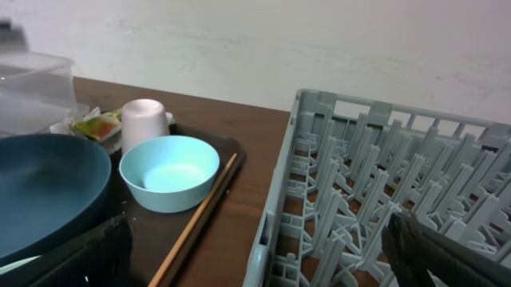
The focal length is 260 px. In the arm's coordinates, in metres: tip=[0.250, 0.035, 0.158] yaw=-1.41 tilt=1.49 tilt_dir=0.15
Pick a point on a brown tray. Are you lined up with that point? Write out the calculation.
Brown tray: at (156, 227)
Spot straight below the gripper: below the picture
Gap right in the picture ≈ -0.095 m
Gap up in the picture ≈ 0.139 m
Picture right, in the arm's axes = (cos(yaw), sin(yaw)) = (cos(-1.41), sin(-1.41)) = (0.160, -0.987)
Picture up, in the arm's axes = (-sin(yaw), cos(yaw)) = (0.987, 0.160)
Move = gap right · picture right + gap up · picture up = -0.095 · (0.160, -0.987) + 0.139 · (0.987, 0.160) = (0.122, 0.116) m
New position = tip + move = (0.250, 0.035) + (0.122, 0.116) = (0.372, 0.151) m
Length of the move = √(0.122² + 0.116²) = 0.168 m
Lined up (within 0.02 m)? 0.168 ≥ 0.02, so no
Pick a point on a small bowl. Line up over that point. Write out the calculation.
Small bowl: at (169, 166)
Spot straight below the gripper: below the picture
Gap right in the picture ≈ -0.110 m
Gap up in the picture ≈ 0.243 m
Picture right, in the arm's axes = (cos(yaw), sin(yaw)) = (cos(-1.41), sin(-1.41)) = (0.160, -0.987)
Picture up, in the arm's axes = (-sin(yaw), cos(yaw)) = (0.987, 0.160)
Move = gap right · picture right + gap up · picture up = -0.110 · (0.160, -0.987) + 0.243 · (0.987, 0.160) = (0.222, 0.147) m
New position = tip + move = (0.250, 0.035) + (0.222, 0.147) = (0.472, 0.182) m
Length of the move = √(0.222² + 0.147²) = 0.266 m
Lined up before the move (within 0.02 m)? 0.266 ≥ 0.02, so no
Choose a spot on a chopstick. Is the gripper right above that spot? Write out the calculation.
Chopstick: at (171, 256)
Spot straight below the gripper: below the picture
Gap right in the picture ≈ -0.069 m
Gap up in the picture ≈ 0.101 m
Picture right, in the arm's axes = (cos(yaw), sin(yaw)) = (cos(-1.41), sin(-1.41)) = (0.160, -0.987)
Picture up, in the arm's axes = (-sin(yaw), cos(yaw)) = (0.987, 0.160)
Move = gap right · picture right + gap up · picture up = -0.069 · (0.160, -0.987) + 0.101 · (0.987, 0.160) = (0.089, 0.084) m
New position = tip + move = (0.250, 0.035) + (0.089, 0.084) = (0.339, 0.119) m
Length of the move = √(0.089² + 0.084²) = 0.122 m
Lined up (within 0.02 m)? 0.122 ≥ 0.02, so no
